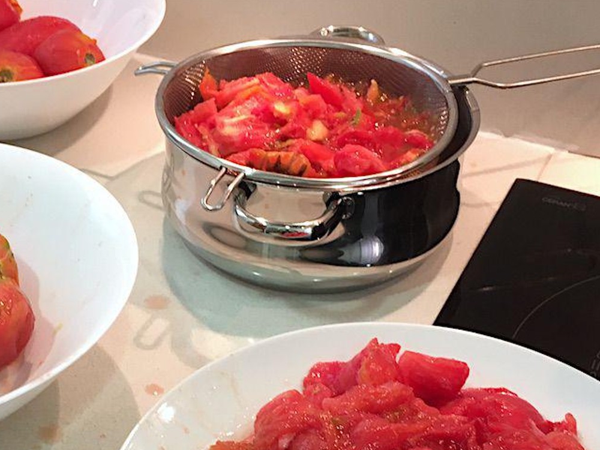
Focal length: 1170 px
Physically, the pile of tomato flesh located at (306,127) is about 17.3 centimeters in length.
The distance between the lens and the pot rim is 68.7 centimeters.
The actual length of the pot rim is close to 19.9 centimeters.
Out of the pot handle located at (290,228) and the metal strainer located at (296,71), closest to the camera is the pot handle.
